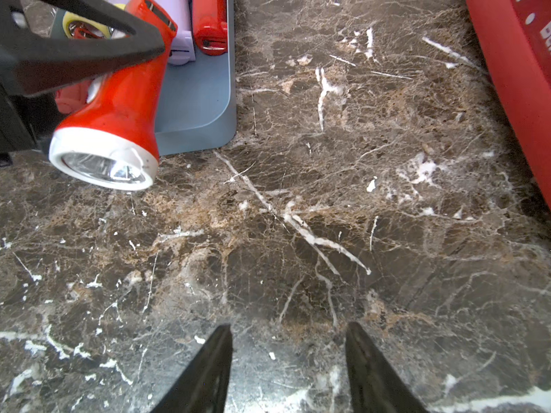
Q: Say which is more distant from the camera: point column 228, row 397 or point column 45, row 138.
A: Point column 228, row 397.
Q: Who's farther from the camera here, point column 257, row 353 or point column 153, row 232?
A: Point column 153, row 232.
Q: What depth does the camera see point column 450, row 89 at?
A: 211 mm.
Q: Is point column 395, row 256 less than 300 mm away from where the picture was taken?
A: Yes.
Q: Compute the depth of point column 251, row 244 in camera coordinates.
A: 199 mm.
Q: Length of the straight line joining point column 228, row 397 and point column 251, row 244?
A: 104 mm.
